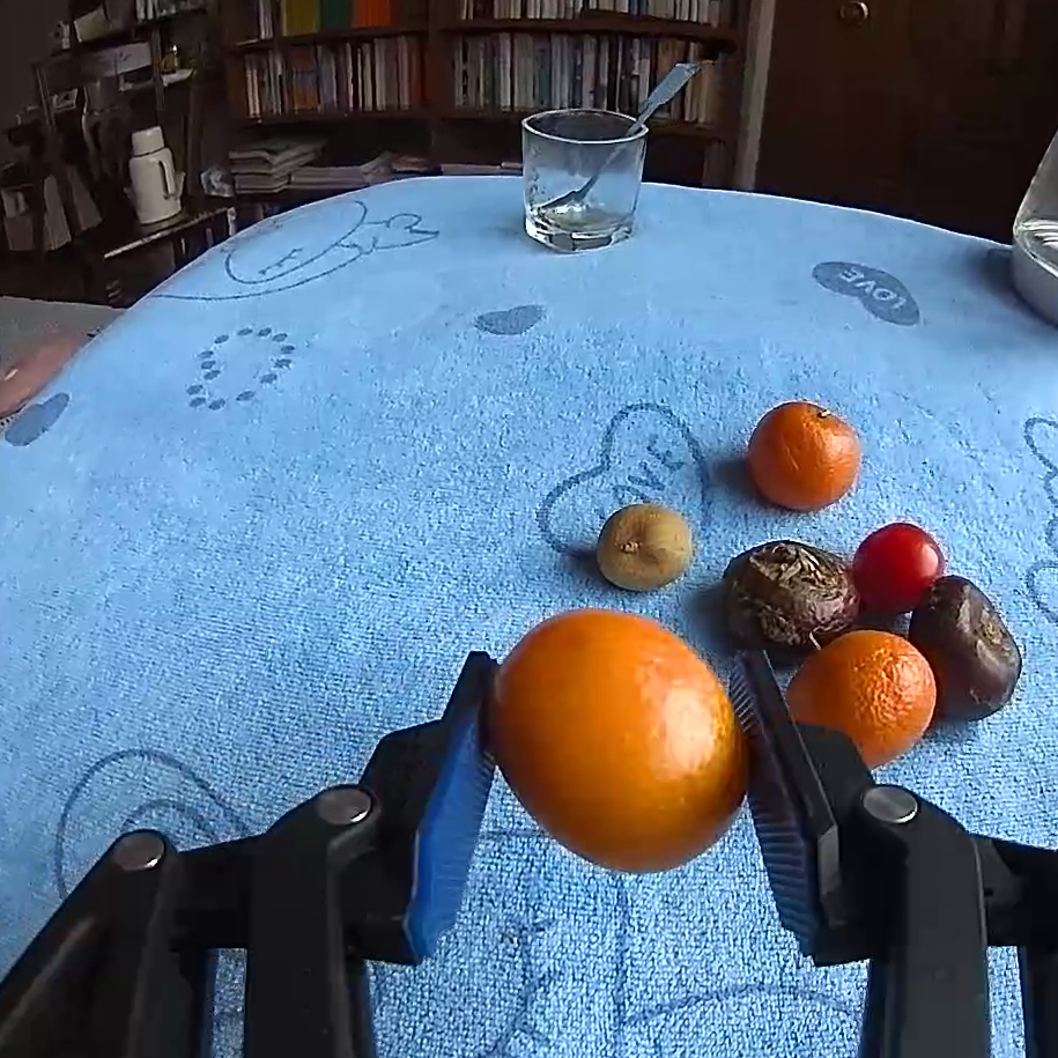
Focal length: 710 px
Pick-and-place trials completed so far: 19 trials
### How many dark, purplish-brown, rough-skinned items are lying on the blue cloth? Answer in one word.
Two

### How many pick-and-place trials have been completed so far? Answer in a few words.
19 trials

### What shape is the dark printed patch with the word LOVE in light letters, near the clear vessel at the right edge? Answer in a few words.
A heart shape

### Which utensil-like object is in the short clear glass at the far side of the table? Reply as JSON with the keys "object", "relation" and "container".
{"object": "spoon-like utensil", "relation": "in", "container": "clear glass"}

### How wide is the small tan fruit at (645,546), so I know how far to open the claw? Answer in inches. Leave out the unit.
1.1

